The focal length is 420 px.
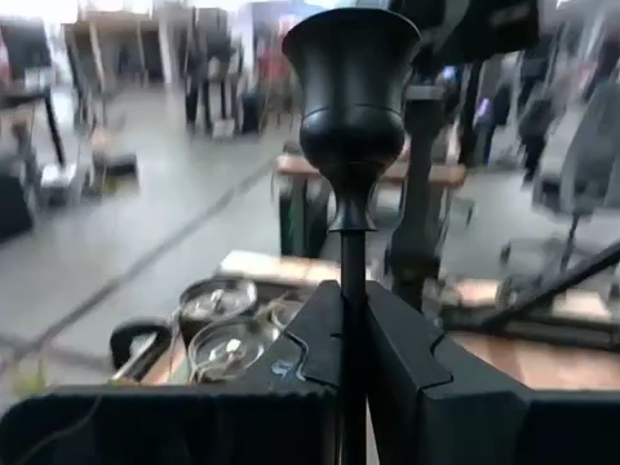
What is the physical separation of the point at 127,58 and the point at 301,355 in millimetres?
6333

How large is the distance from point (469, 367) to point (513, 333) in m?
0.717

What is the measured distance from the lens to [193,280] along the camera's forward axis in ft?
8.402

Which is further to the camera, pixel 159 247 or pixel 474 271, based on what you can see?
pixel 159 247

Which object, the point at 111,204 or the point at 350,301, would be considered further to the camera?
the point at 111,204

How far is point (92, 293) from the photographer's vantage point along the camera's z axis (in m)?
2.424

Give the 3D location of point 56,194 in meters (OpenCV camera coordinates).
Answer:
(-2.264, -0.341, 3.718)

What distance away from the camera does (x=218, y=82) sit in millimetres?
5627

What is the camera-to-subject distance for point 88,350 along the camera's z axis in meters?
1.961

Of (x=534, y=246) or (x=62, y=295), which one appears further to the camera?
(x=534, y=246)

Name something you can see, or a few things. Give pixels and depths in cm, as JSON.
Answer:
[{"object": "black candlestick holder", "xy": [350, 118], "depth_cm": 9.3}]

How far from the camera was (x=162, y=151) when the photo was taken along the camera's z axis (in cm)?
541.2

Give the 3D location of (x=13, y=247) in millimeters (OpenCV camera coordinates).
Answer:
(-2125, 106, 2979)

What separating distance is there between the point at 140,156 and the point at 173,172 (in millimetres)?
748

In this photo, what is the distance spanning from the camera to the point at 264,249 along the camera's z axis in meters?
2.933

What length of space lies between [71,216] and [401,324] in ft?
13.140

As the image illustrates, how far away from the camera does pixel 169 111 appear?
5.806 metres

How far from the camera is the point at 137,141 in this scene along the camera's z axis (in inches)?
217.70
